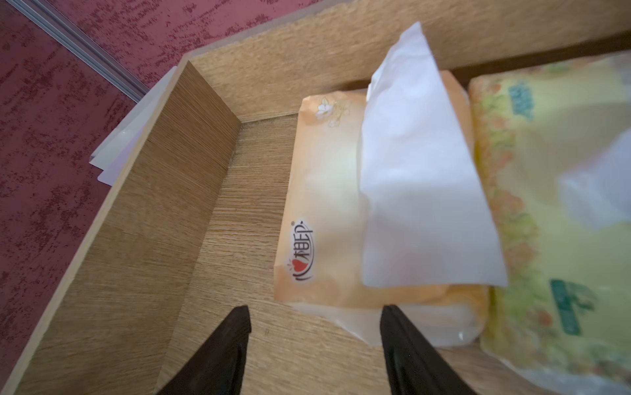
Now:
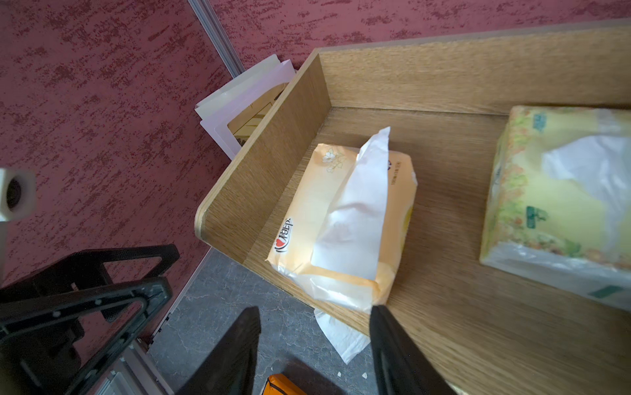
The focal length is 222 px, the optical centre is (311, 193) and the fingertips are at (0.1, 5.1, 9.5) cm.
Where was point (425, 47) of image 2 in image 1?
[324, 16]
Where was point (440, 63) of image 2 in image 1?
[354, 34]
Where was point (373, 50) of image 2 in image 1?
[257, 39]
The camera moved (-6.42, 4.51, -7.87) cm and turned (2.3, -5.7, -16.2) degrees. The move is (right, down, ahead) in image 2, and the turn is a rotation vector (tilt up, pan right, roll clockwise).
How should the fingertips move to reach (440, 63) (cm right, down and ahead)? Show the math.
Match in image 1: (354, 34)
Lens distortion: small, but non-square pixels can throw off triangulation
Depth by eye ≈ 23.2 cm
Right of the camera ≈ 13.6 cm
Down from the camera ≈ -12.8 cm
From the fingertips = (right, down, depth) − fingertips = (13.6, -12.8, 23.2) − (0.1, 5.1, 9.5) = (13.5, -17.9, 13.7) cm
Between the fingers? no
